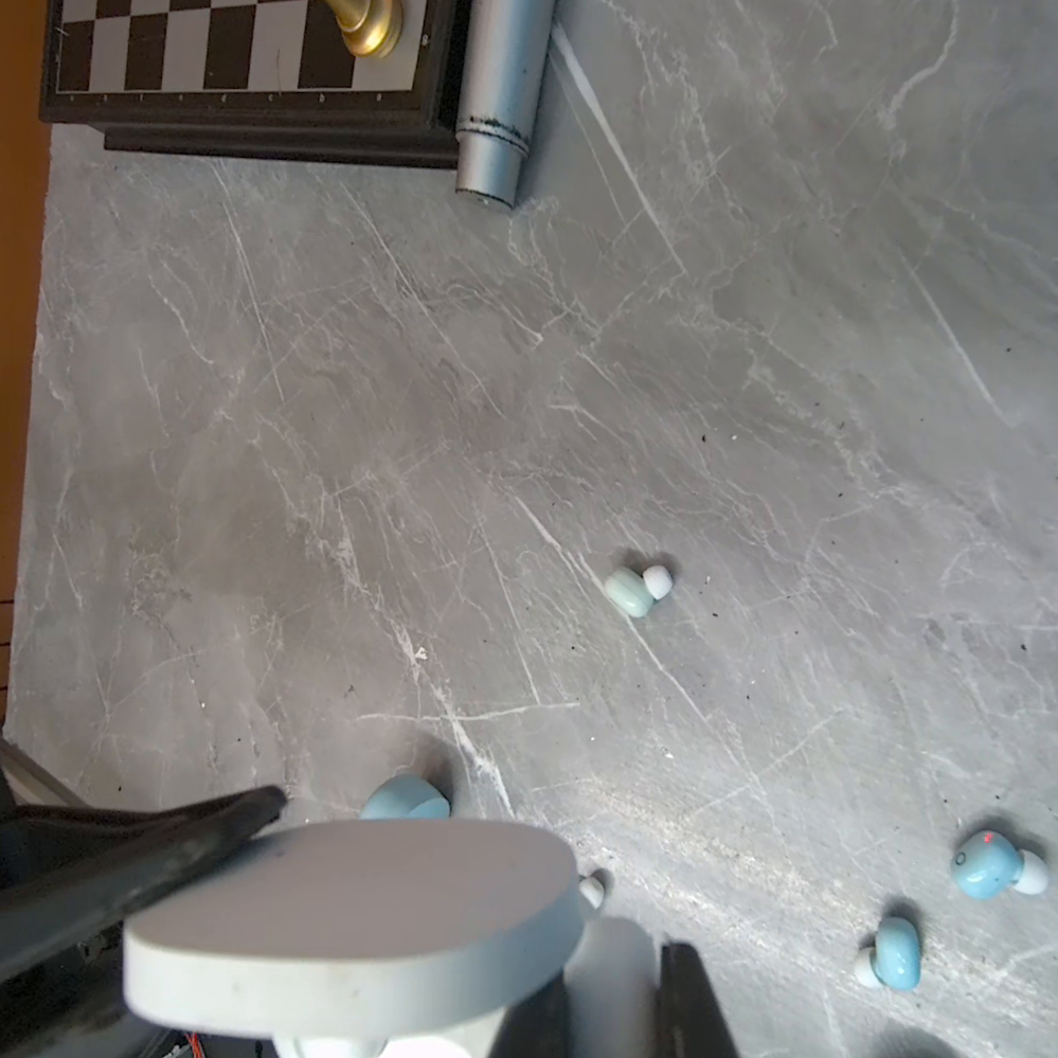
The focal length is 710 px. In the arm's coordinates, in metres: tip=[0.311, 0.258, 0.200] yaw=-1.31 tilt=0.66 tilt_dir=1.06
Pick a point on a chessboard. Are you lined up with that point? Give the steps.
Chessboard: pixel (196, 56)
Where the gripper would land if it went straight down: (856, 708)
Error right in the picture ≈ -0.311 m
Error up in the picture ≈ 0.285 m
Picture right, in the arm's axes = (cos(yaw), sin(yaw)) = (cos(-1.31), sin(-1.31)) = (0.258, -0.966)
Picture up, in the arm's axes = (-sin(yaw), cos(yaw)) = (0.966, 0.258)
Move = error right · picture right + error up · picture up = -0.311 · (0.258, -0.966) + 0.285 · (0.966, 0.258) = (0.195, 0.374) m
New position = tip + move = (0.311, 0.258) + (0.195, 0.374) = (0.506, 0.632) m
Distance to move = √(0.195² + 0.374²) = 0.422 m
Lined up (within 0.02 m)? 0.422 ≥ 0.02, so no
